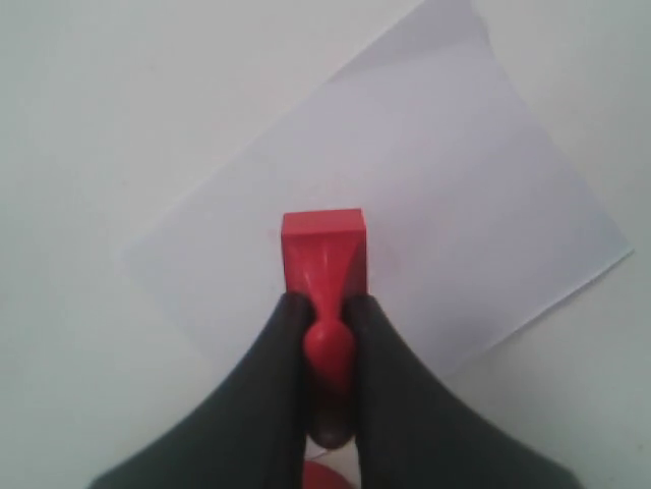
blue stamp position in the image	Can't see any blue stamp
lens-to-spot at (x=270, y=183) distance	17cm
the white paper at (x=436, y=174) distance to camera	17cm
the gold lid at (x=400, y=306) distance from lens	Not in this picture
